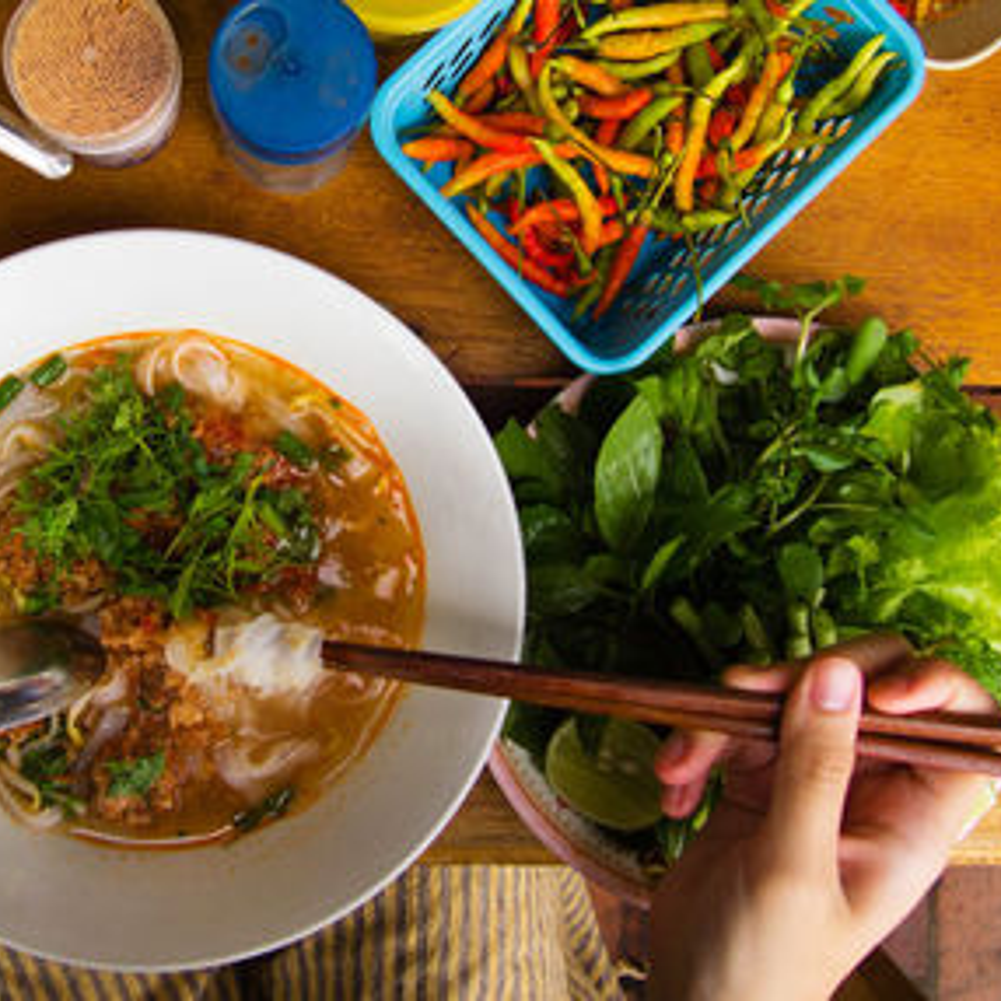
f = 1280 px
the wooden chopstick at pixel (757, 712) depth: 32.0 cm
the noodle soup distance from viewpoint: 39.8 cm
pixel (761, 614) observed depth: 37.5 cm
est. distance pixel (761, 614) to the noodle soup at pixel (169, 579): 17.8 cm
